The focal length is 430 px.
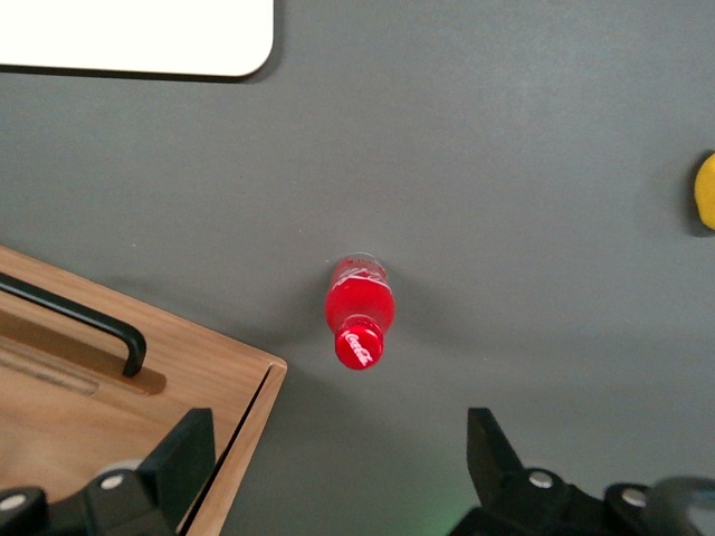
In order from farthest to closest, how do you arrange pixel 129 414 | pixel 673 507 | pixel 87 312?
pixel 87 312 > pixel 129 414 > pixel 673 507

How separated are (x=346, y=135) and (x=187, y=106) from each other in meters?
0.148

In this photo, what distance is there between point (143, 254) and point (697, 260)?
554 mm

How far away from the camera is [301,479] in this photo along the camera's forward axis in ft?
1.527

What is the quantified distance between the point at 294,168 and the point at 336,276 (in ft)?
0.389

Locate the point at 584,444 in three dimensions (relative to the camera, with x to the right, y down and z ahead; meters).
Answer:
(0.245, 0.195, 0.471)

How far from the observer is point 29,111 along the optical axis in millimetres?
386

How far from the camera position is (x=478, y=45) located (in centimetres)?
38.9

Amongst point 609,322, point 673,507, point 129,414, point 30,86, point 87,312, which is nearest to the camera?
point 673,507

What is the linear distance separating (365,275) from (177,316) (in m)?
0.219

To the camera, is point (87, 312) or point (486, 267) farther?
point (486, 267)

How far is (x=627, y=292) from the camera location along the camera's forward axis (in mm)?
438

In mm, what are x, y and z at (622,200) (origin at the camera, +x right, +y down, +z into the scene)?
(256, -67, 420)

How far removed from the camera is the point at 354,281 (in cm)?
30.8

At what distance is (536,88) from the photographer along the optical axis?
0.397 metres

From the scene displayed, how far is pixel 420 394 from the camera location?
452mm

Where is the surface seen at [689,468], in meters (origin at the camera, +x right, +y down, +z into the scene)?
(0.369, 0.226, 0.481)

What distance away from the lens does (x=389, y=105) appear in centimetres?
39.6

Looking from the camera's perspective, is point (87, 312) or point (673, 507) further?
point (87, 312)

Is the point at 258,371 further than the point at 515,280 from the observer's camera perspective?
No

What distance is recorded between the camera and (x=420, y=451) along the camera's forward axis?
18.28 inches

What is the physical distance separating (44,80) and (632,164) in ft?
1.812

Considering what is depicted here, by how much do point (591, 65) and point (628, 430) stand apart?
38.3 cm
